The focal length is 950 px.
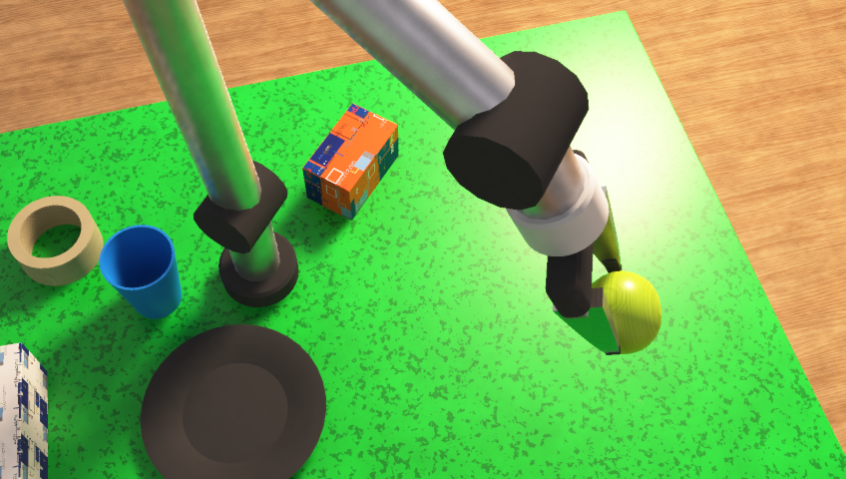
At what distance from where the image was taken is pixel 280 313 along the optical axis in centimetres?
118.2

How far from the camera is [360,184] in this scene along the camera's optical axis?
121.3cm

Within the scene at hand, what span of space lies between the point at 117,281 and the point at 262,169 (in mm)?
242

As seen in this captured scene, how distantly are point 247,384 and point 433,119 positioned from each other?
0.455m

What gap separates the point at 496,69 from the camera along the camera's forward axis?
0.620m

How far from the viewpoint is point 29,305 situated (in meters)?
1.182

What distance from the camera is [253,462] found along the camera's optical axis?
1.084 metres

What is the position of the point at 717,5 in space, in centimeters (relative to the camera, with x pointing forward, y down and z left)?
(238.4, -58.6, -73.9)

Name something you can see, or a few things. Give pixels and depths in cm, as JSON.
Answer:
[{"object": "plate", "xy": [233, 406], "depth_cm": 111.8}]

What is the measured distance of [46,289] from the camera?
1193mm

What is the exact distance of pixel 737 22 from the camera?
2.357 metres

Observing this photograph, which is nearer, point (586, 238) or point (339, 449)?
point (586, 238)

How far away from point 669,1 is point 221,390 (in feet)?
5.614

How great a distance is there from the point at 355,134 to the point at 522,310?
1.022ft

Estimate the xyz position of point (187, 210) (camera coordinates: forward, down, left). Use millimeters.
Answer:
(1254, -39, 311)

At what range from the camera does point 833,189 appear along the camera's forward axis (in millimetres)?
2120

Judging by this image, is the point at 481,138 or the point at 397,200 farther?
the point at 397,200

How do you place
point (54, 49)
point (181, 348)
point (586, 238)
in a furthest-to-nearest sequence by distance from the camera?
point (54, 49) > point (181, 348) > point (586, 238)
